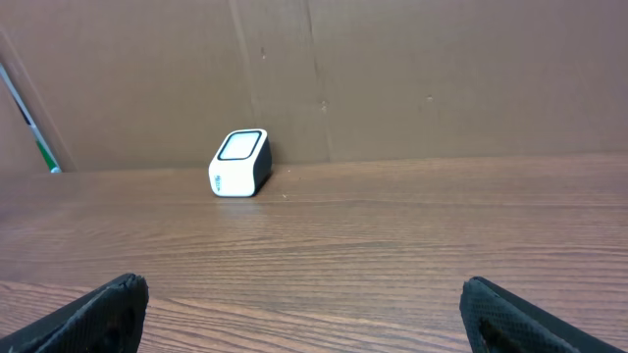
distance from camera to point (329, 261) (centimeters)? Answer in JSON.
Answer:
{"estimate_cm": 38.4}
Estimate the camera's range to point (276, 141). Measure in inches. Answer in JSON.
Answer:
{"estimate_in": 26.5}
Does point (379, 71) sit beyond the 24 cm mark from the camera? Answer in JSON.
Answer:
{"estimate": true}
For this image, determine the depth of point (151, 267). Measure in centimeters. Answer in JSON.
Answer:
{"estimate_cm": 42.6}
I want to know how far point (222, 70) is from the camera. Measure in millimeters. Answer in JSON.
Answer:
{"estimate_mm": 637}
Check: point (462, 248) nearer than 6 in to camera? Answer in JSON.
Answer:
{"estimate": false}
